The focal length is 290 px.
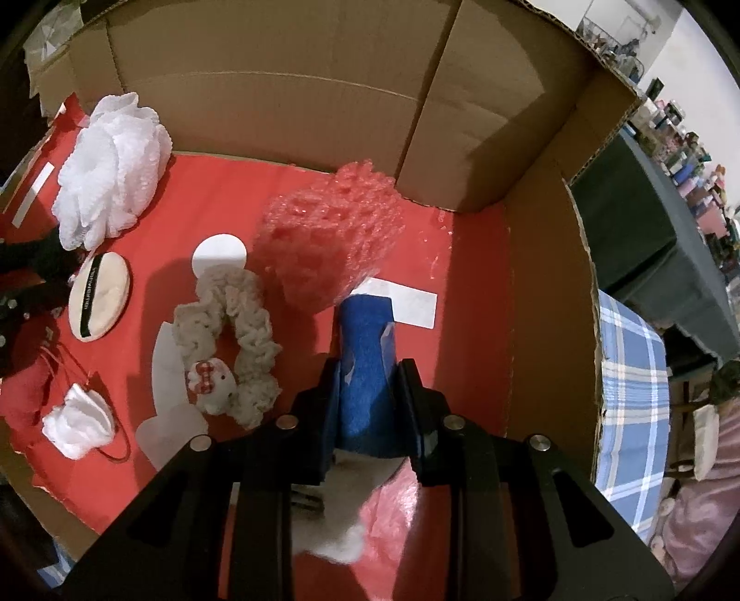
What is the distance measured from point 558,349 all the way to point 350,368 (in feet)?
0.26

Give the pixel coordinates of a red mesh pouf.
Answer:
(328, 241)

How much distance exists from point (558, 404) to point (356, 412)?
7.2 cm

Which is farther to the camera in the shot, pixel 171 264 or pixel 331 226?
pixel 171 264

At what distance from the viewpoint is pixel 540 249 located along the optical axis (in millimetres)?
112

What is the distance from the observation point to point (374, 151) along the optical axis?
0.15 metres

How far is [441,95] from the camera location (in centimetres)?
10.7

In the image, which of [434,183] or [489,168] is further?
[434,183]

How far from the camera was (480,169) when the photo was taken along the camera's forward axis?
0.14 m

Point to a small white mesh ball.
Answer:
(78,425)

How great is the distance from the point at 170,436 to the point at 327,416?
83mm

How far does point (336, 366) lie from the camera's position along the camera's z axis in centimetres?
10.9

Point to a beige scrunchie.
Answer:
(231, 323)

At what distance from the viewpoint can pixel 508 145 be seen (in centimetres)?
12.1

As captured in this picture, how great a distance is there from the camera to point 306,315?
0.14 meters

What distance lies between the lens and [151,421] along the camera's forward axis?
9.4 cm

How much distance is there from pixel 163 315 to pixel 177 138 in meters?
0.13

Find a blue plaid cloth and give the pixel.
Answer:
[634,370]

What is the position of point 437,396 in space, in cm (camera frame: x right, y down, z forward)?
(2.4, 3.5, 9.2)

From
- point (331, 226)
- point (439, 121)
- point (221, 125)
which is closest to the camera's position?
point (331, 226)

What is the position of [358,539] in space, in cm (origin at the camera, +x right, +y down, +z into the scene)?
(-0.4, 9.8, 8.3)
